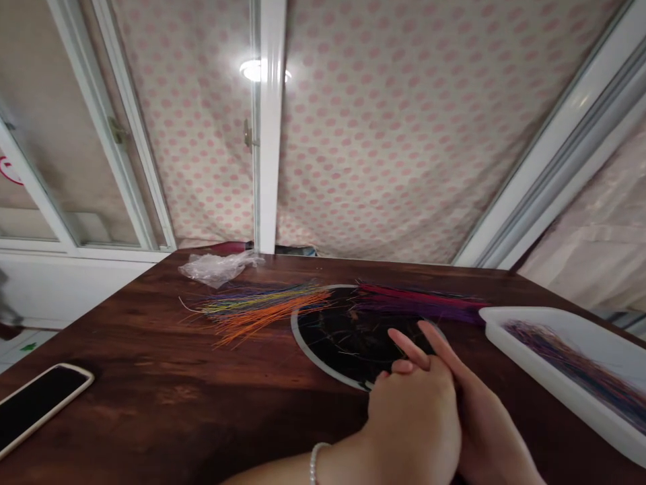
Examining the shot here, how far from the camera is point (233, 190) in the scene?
658 millimetres

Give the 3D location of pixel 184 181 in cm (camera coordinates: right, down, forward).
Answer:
(-44.7, -26.3, 60.9)

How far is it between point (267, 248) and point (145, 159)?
538 millimetres

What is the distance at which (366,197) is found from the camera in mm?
750

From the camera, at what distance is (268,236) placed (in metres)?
0.70

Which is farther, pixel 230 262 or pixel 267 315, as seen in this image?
pixel 230 262

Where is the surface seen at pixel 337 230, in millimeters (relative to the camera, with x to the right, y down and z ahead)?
(47, -62, 831)

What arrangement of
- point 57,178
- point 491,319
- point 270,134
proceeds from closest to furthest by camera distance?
point 491,319 → point 270,134 → point 57,178

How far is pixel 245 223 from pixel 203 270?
0.28 meters

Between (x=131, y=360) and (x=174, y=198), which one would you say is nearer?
(x=131, y=360)

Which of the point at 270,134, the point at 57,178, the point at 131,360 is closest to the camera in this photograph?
the point at 131,360

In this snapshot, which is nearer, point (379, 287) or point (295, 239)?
point (379, 287)

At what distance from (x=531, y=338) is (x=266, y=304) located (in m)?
0.53

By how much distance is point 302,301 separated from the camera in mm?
503

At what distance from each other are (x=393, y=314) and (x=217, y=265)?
0.47 metres

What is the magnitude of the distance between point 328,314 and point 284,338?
0.12 m

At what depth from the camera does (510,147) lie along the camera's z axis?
0.71m

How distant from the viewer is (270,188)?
2.015ft

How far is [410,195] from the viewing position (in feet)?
2.53

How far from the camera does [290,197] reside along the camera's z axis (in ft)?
2.42

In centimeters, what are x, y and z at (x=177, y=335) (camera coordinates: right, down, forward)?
(-27.5, 23.5, 36.0)

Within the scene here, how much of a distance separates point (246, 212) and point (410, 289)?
57.8cm

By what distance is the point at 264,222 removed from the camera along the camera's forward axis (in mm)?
671
